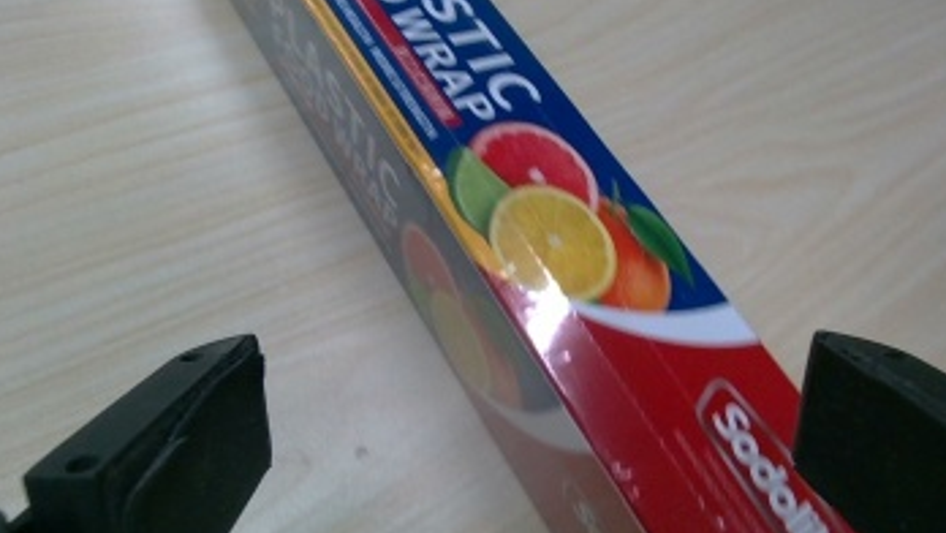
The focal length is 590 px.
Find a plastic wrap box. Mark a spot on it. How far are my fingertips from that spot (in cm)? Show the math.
Where the fingertips would meet: pixel (523, 360), depth ≈ 11.4 cm
Plastic wrap box: pixel (604, 349), depth ≈ 12.4 cm
Forward = object depth - fingertip depth = 12.4 - 11.4 = 1.0 cm
Right of the fingertips ≈ 1.8 cm
Down from the fingertips ≈ -0.2 cm
Straight-line distance = sqrt(forward^2 + right^2 + down^2) = sqrt(1.0^2 + 1.8^2 + (-0.2)^2) = 2.1 cm
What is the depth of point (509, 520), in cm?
16.0
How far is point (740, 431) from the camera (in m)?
0.12
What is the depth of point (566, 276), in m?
0.13
